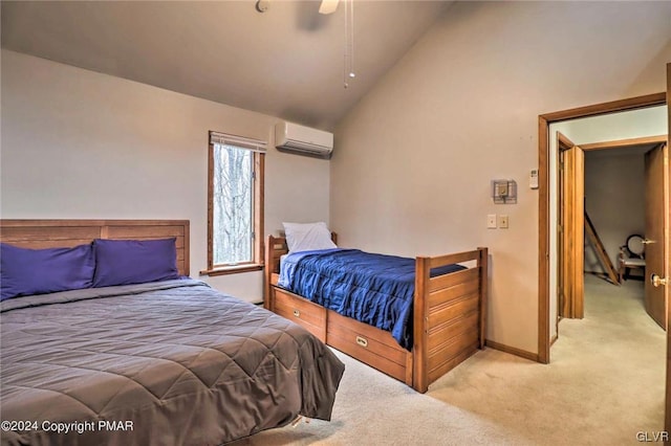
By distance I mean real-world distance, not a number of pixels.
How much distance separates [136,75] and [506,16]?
328cm

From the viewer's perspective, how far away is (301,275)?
122 inches

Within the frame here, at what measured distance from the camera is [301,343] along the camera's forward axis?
161cm

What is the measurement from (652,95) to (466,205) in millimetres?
1419

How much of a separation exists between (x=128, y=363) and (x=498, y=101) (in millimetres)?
3174

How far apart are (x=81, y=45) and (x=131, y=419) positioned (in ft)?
8.99

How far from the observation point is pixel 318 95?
3.74 meters

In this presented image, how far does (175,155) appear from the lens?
3.08 m

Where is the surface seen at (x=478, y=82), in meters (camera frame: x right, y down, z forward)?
(1.32, -1.30, 2.88)

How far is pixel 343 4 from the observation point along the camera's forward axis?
2.79 meters

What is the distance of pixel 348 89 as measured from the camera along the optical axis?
12.4 feet

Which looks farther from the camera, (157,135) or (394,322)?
(157,135)

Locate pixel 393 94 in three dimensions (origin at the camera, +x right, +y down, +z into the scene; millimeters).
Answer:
(669, -1477, 3592)

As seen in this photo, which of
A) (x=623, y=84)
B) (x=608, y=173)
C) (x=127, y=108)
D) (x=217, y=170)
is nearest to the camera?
(x=623, y=84)

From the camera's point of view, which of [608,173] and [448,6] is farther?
[608,173]

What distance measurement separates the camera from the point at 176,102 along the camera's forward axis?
121 inches

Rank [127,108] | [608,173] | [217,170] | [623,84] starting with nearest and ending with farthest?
[623,84] < [127,108] < [217,170] < [608,173]

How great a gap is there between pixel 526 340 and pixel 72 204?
3.90 metres

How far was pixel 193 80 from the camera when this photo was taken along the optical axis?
118 inches

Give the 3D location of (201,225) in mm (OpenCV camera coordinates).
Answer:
(-1397, 27, 3266)

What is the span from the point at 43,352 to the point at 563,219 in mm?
4352

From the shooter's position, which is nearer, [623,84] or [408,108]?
[623,84]

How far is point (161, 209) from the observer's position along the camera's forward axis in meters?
3.01
